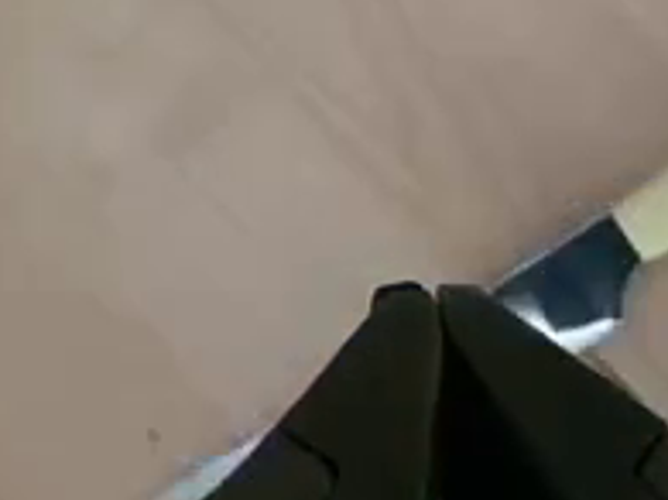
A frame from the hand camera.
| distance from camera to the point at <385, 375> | 8.6 centimetres |
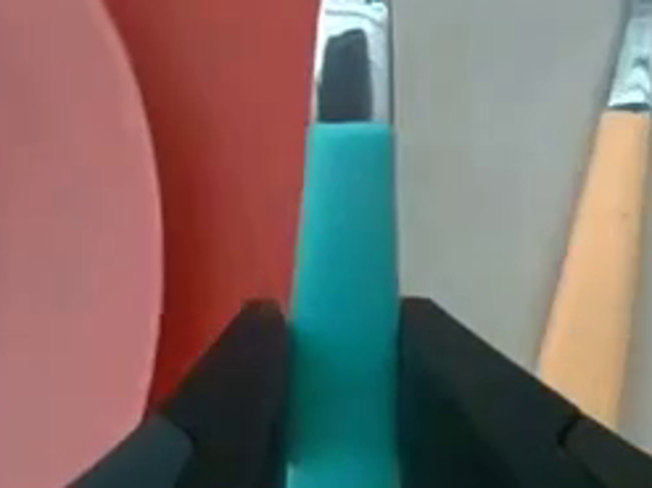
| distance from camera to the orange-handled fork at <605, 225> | 18.6 centimetres |
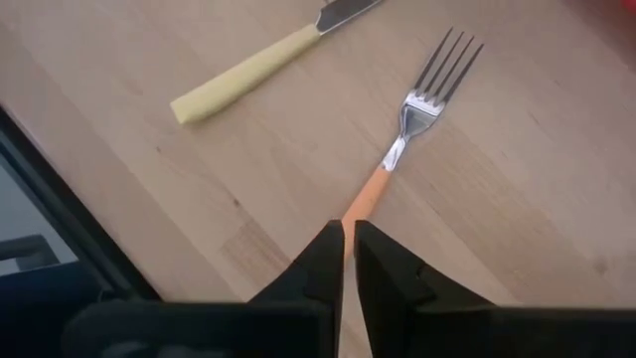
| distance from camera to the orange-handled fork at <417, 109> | 20.5 centimetres |
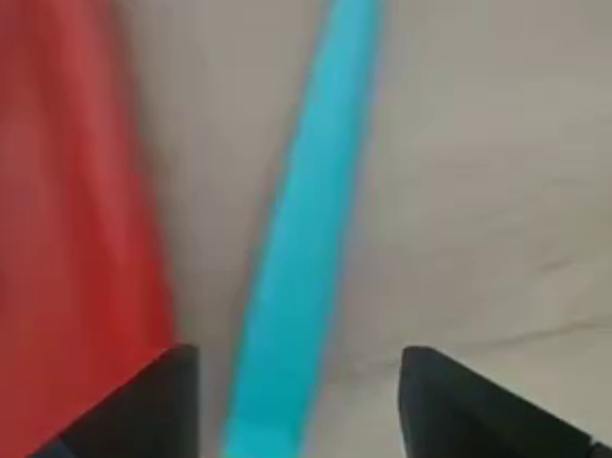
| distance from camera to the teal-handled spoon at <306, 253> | 15.9 centimetres |
